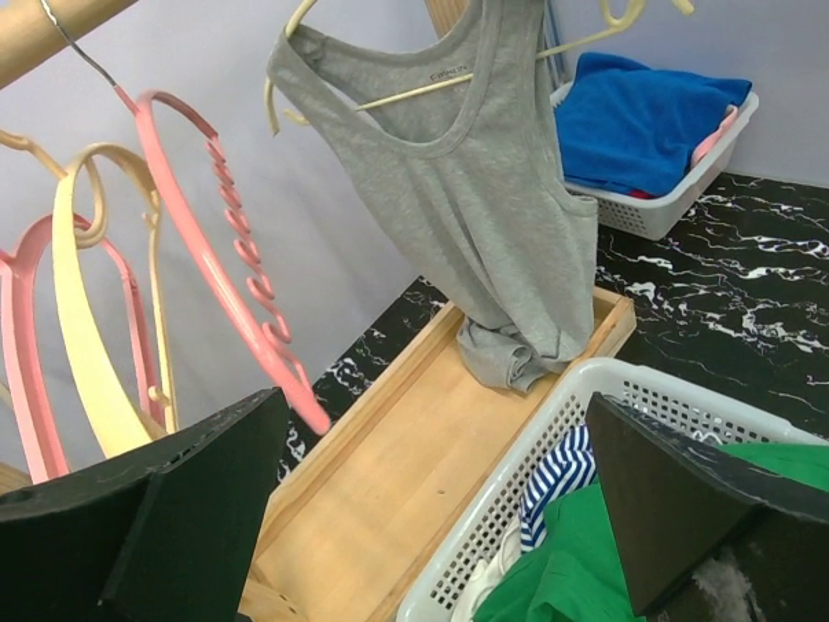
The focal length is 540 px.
Someone wants to drag the grey cloth at (454, 168) to the white basket at (692, 409). Do they drag it right or left in the picture?
A: left
B: right
B

As seen in the frame, should the striped garment at (567, 468) be carried up or down to reach the grey cloth at (454, 168)?
A: up
B: down
A

If we want the gripper farther from the striped garment at (567, 468), do we nudge it right or left?
A: right
B: left
B

